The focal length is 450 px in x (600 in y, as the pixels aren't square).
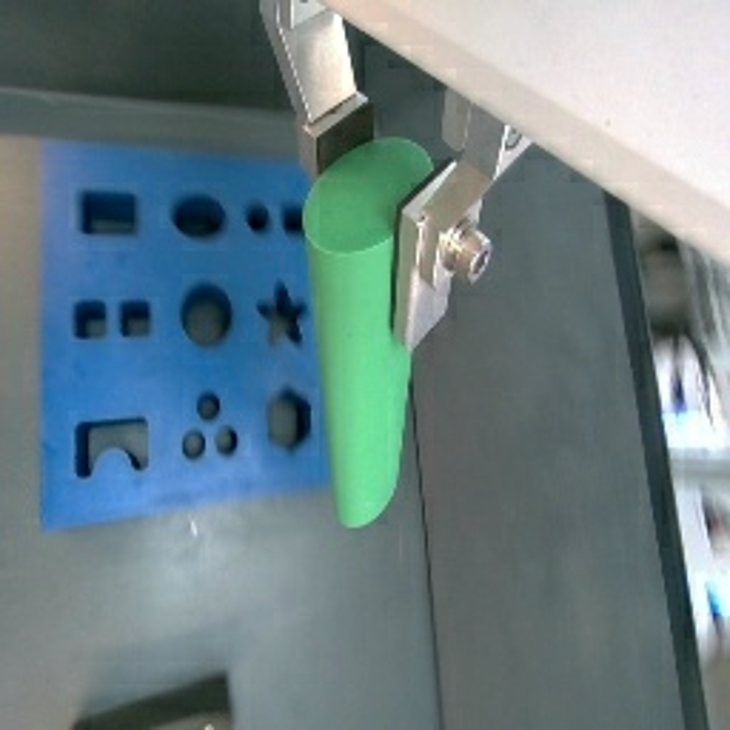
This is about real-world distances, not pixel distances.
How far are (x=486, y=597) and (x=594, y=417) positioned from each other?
0.167 m

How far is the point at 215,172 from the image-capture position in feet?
1.301

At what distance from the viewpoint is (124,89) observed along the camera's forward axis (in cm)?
41.7

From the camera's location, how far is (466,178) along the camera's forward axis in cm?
11.3

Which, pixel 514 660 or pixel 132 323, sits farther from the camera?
pixel 514 660

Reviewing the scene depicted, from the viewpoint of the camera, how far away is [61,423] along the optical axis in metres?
0.332

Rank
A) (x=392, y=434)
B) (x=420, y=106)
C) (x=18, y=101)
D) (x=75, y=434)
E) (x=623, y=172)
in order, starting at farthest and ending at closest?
(x=420, y=106) → (x=18, y=101) → (x=75, y=434) → (x=392, y=434) → (x=623, y=172)

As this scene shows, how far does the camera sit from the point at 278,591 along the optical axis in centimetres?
42.0

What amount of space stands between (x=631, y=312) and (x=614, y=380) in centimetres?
4.8

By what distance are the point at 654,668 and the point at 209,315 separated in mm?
453

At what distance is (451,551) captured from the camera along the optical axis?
459 mm

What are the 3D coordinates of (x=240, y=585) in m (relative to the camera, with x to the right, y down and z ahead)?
(-0.107, 0.153, 0.409)

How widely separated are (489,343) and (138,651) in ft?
1.258

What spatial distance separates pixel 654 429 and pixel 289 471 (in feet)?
1.040

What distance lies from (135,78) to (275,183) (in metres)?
0.151

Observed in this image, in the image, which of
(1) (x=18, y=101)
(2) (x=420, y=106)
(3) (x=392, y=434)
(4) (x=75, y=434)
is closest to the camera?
(3) (x=392, y=434)

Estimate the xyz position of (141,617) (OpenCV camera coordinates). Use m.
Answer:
(-0.185, 0.162, 0.378)

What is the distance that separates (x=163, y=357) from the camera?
1.190 feet

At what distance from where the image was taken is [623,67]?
63 millimetres

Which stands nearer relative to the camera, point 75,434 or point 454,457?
point 75,434

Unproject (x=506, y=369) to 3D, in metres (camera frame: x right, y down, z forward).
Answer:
(0.148, 0.003, 0.440)

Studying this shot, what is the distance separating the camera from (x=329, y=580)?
17.23 inches

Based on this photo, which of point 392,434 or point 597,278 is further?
point 597,278
